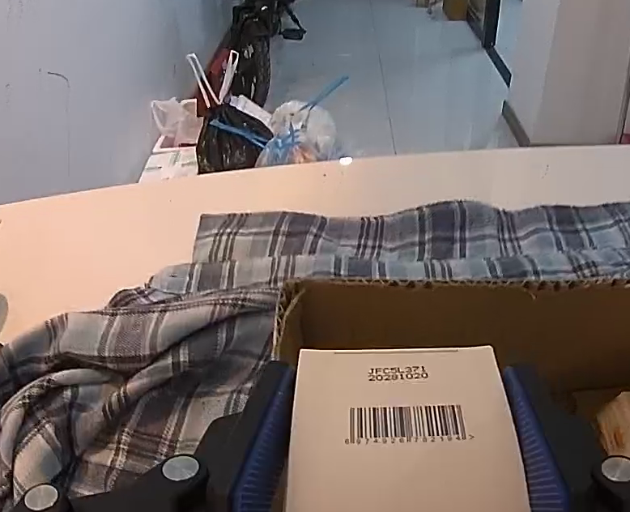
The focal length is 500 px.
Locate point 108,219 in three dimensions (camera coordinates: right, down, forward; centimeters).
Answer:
(-16.9, -2.8, 38.0)

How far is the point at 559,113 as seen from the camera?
140.6cm

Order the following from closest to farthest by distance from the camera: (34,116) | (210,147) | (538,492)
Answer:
(538,492) < (34,116) < (210,147)

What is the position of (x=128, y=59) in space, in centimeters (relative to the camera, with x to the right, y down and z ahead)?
(-56.8, -56.2, 131.5)

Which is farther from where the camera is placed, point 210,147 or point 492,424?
point 210,147

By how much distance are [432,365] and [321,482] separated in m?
0.04

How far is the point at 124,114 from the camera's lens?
1.32m

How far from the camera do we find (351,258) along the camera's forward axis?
31.7 centimetres

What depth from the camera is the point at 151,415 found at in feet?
0.83

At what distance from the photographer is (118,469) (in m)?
0.23

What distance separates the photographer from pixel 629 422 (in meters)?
0.18

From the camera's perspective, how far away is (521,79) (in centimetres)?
153.9

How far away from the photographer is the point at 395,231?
334 millimetres

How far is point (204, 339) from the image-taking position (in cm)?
26.1

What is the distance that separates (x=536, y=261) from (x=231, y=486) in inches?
10.96

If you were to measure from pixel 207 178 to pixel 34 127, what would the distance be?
2.378 ft

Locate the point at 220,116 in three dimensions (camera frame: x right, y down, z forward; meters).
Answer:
(-0.273, -0.387, 1.350)

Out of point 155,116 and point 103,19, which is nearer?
point 103,19

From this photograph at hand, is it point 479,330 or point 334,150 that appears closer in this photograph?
point 479,330

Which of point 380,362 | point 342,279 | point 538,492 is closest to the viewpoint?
point 538,492

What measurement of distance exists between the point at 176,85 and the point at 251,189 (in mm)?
1530

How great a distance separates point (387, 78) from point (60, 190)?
1.50m

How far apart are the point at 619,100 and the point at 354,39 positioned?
4.766 ft
